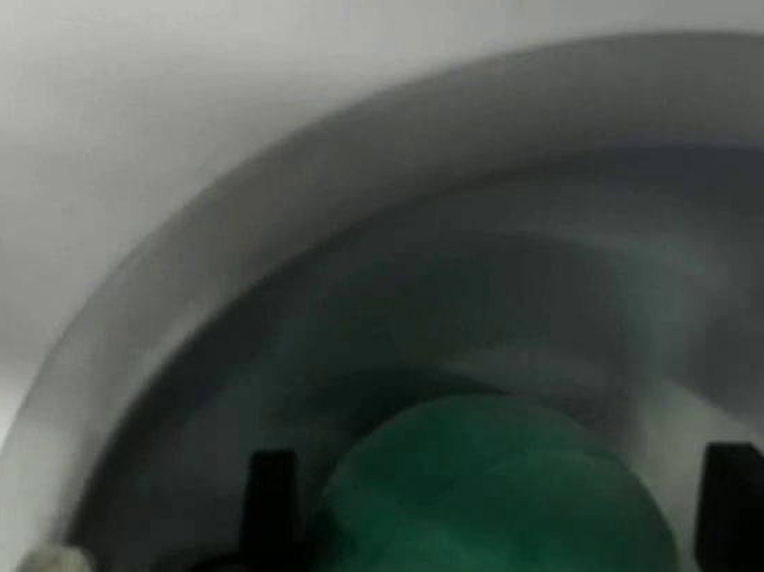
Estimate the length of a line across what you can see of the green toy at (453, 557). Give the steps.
Real size ~ 4.9 cm
Endpoints: (312, 550), (681, 569)
Size in the image = sqrt((681 - 312)**2 + (569 - 550)**2) = 369 px
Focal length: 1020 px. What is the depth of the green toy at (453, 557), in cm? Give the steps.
Depth = focal length * real size / size in the image = 1020 * 4.9 / 369 = 13.5 cm
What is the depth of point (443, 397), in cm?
14.0
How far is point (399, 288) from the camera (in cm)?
13.7
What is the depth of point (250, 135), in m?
0.122
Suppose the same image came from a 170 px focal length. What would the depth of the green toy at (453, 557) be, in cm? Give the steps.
Depth = focal length * real size / size in the image = 170 * 4.9 / 369 = 2.3 cm
